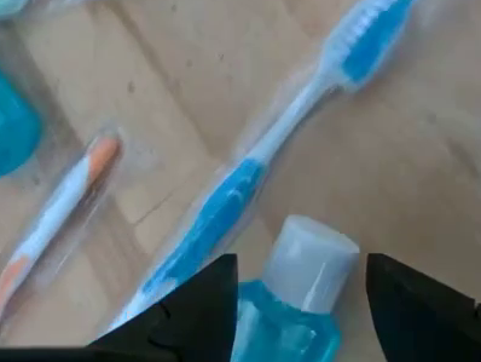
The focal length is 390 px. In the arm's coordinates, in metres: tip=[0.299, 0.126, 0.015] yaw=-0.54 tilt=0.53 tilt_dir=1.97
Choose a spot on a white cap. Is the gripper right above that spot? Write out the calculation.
White cap: pixel (297, 298)
Spot straight below the gripper: (302, 267)
Offset right in the image ≈ -0.002 m
Offset up in the image ≈ -0.009 m
Image right, in the arm's axes = (cos(yaw), sin(yaw)) = (cos(-0.54), sin(-0.54)) = (0.858, -0.514)
Image up, in the arm's axes = (-sin(yaw), cos(yaw)) = (0.514, 0.858)
Move = offset right × image right + offset up × image up = -0.002 × (0.858, -0.514) + (-0.009) × (0.514, 0.858) = (-0.006, -0.007) m
Target = tip + move = (0.299, 0.126) + (-0.006, -0.007) = (0.293, 0.119) m
Distance to move = √((-0.006)² + (-0.007)²) = 0.009 m
Lined up (within 0.02 m)? 0.009 < 0.02, so yes
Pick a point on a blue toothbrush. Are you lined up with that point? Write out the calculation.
Blue toothbrush: pixel (262, 164)
Spot straight below the gripper: (302, 267)
Offset right in the image ≈ -0.018 m
Offset up in the image ≈ 0.030 m
Image right, in the arm's axes = (cos(yaw), sin(yaw)) = (cos(-0.54), sin(-0.54)) = (0.858, -0.514)
Image up, in the arm's axes = (-sin(yaw), cos(yaw)) = (0.514, 0.858)
Move = offset right × image right + offset up × image up = -0.018 × (0.858, -0.514) + 0.030 × (0.514, 0.858) = (0.000, 0.035) m
Target = tip + move = (0.299, 0.126) + (0.000, 0.035) = (0.299, 0.161) m
Distance to move = √(0.000² + 0.035²) = 0.035 m
Lined up (within 0.02 m)? 0.035 ≥ 0.02, so no
